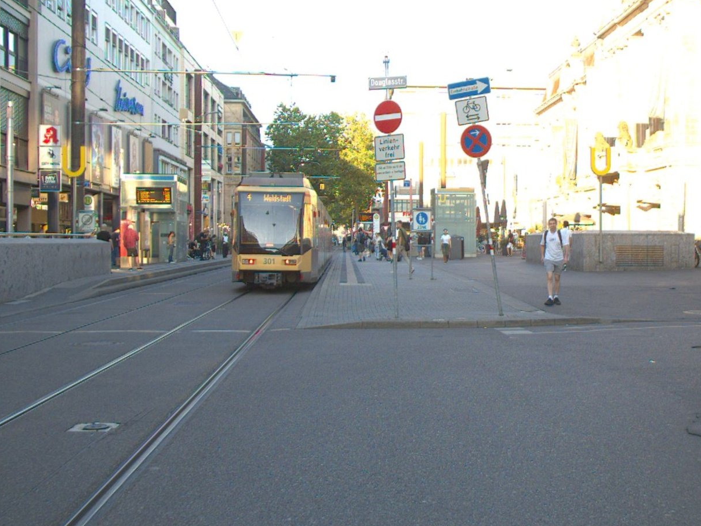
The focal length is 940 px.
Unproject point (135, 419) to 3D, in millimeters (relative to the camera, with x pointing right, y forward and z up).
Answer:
(-1847, 8347, -1291)

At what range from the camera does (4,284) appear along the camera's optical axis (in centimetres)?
2304

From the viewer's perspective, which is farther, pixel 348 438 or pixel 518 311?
pixel 518 311

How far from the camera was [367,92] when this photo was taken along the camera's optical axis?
667 inches

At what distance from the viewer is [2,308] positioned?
70.1ft

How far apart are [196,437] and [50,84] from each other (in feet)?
152

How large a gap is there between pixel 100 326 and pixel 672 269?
23425 mm

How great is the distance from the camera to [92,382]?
10544mm

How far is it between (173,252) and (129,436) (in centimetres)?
4214

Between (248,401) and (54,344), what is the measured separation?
6.27m

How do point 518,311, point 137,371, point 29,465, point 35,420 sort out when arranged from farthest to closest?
1. point 518,311
2. point 137,371
3. point 35,420
4. point 29,465

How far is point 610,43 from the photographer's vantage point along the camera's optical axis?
7686 cm

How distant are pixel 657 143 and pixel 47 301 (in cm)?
5151

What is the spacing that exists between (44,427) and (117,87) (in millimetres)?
59475

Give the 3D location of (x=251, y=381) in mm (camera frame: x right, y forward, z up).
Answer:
(-1070, 10361, -1222)

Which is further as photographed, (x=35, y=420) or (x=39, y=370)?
(x=39, y=370)

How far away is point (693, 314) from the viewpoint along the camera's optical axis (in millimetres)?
18344

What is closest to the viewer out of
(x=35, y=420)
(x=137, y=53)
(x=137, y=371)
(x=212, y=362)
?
(x=35, y=420)

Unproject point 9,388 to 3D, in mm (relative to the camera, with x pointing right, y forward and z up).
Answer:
(-3549, 10186, -1246)

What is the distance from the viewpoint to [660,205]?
214ft

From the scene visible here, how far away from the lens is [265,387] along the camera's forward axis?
9930 mm

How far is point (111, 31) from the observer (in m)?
63.1

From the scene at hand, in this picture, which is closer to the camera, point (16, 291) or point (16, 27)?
point (16, 291)
